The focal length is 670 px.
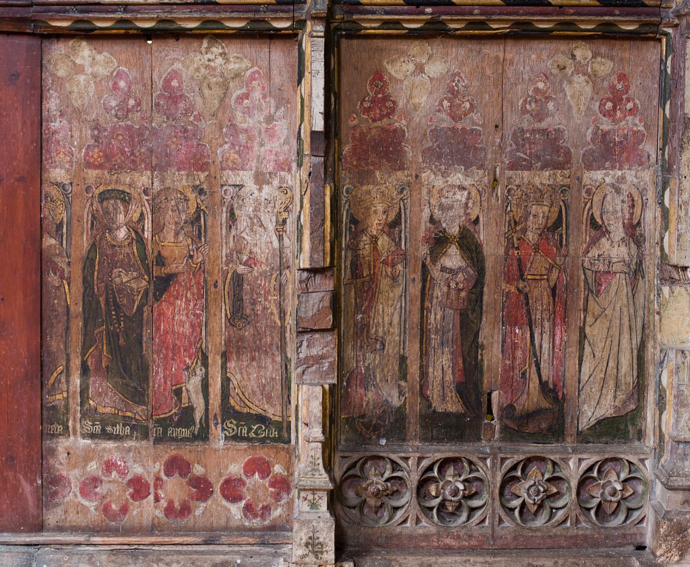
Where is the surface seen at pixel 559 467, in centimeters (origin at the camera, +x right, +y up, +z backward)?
(126, -108, -396)

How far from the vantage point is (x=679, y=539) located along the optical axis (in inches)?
150

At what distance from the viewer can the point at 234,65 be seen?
12.8 ft

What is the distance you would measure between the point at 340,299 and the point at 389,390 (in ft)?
2.01

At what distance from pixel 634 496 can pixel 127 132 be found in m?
3.66

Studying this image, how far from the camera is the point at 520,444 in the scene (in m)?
3.96

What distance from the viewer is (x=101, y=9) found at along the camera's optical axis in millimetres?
3768

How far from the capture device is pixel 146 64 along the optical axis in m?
3.89

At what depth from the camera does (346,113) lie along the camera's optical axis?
3.88 meters

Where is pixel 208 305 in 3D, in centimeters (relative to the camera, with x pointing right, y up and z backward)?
(-80, -13, -396)

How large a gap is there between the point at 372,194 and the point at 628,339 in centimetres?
173

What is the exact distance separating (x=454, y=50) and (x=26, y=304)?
288cm

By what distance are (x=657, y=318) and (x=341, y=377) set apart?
186 centimetres

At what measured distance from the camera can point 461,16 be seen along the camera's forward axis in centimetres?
377

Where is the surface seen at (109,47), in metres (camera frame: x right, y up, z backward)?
(-1.36, 1.36, -3.88)

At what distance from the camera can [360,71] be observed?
388 cm

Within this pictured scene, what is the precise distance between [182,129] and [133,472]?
2029 mm

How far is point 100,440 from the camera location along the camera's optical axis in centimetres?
397
